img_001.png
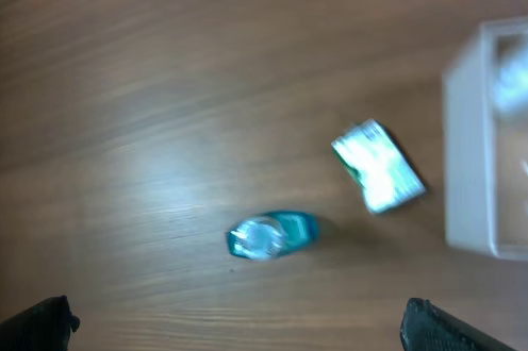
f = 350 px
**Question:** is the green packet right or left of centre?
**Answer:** right

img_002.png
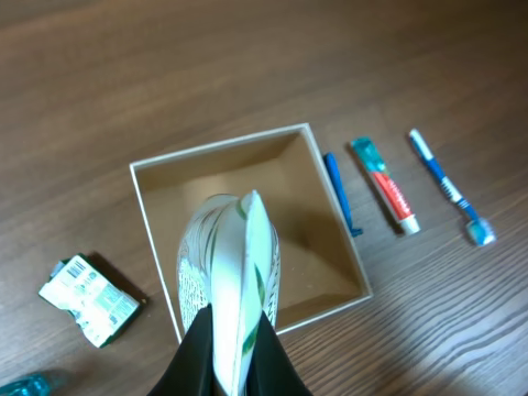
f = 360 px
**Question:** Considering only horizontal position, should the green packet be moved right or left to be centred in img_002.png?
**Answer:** right

